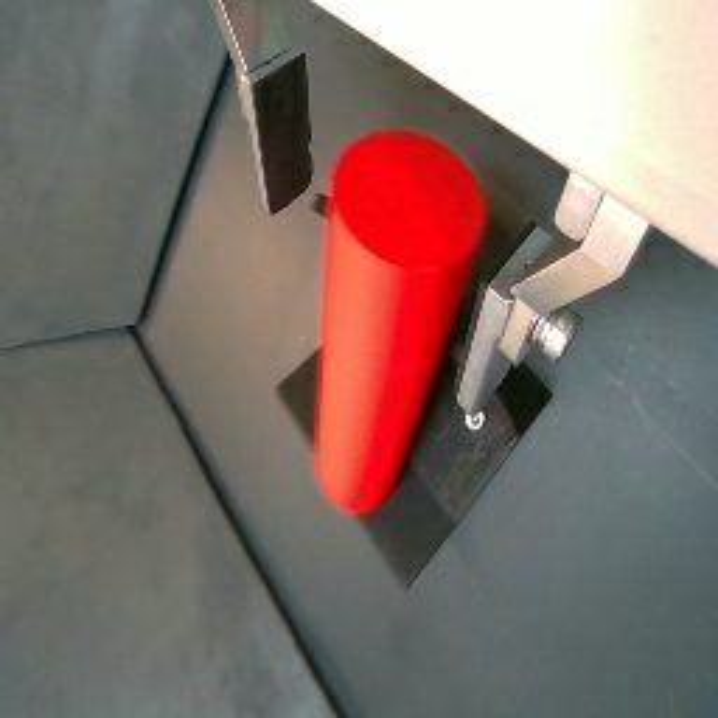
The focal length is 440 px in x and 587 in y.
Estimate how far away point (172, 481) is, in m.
0.369
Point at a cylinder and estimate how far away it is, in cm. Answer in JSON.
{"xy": [405, 214], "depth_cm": 13.4}
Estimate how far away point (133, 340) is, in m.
0.421
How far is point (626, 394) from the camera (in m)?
0.206
